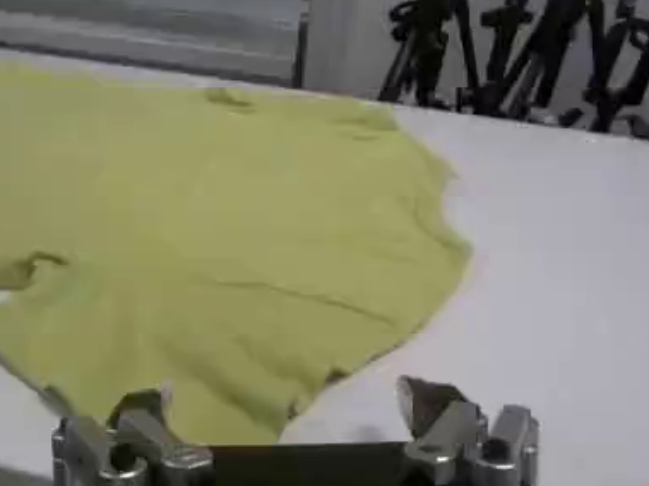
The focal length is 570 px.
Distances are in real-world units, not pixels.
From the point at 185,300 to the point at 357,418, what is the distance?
4.47 inches

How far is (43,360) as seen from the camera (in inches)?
9.71

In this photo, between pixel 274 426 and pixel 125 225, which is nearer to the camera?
pixel 274 426

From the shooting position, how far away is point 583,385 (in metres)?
0.289

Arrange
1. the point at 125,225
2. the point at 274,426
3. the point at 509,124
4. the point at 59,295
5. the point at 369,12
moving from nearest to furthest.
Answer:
1. the point at 274,426
2. the point at 59,295
3. the point at 125,225
4. the point at 509,124
5. the point at 369,12

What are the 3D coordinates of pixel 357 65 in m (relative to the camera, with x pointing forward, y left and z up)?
(1.594, -0.085, 0.483)

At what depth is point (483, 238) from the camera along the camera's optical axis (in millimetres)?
420

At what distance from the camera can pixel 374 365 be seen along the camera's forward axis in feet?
0.926

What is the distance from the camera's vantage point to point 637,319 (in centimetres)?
35.2

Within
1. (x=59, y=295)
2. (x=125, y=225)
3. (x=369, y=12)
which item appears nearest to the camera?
(x=59, y=295)

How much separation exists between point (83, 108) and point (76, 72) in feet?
0.457

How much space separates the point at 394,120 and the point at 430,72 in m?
0.581

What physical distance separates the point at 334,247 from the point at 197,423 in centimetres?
17.2

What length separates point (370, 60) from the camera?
5.200 ft

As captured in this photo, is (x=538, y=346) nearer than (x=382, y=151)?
Yes

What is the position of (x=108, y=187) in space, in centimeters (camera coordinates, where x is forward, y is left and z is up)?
(41.3, 16.1, 4.1)

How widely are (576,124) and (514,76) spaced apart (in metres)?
0.250

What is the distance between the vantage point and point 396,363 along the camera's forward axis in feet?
0.936

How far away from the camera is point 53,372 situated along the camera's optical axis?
242 millimetres

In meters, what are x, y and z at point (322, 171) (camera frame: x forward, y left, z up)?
(0.488, 0.003, 0.060)

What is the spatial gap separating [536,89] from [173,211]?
1.100 meters

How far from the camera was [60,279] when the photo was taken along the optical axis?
0.303m
